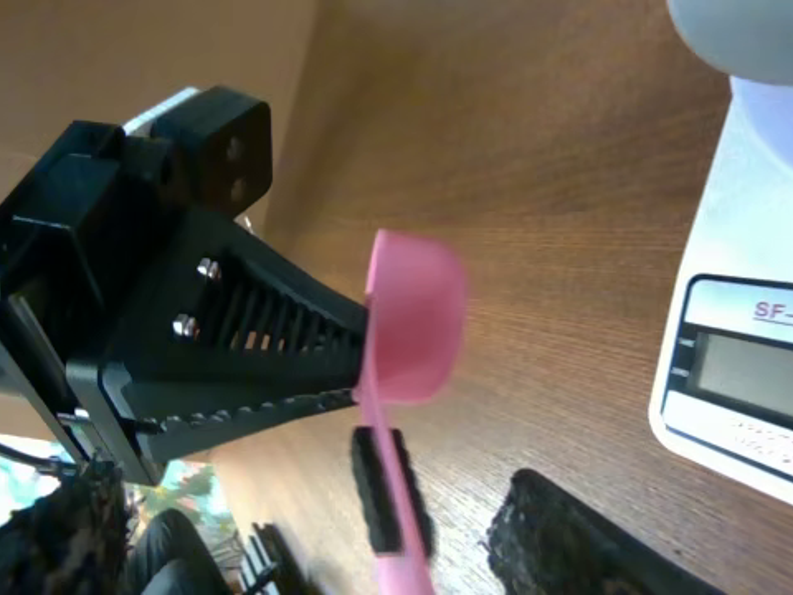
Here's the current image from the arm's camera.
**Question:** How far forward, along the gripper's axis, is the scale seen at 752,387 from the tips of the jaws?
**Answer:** 67 millimeters.

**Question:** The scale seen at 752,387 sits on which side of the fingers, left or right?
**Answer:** Right.

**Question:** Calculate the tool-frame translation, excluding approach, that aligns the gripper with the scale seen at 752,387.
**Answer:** Right by 133 millimeters, down by 23 millimeters.

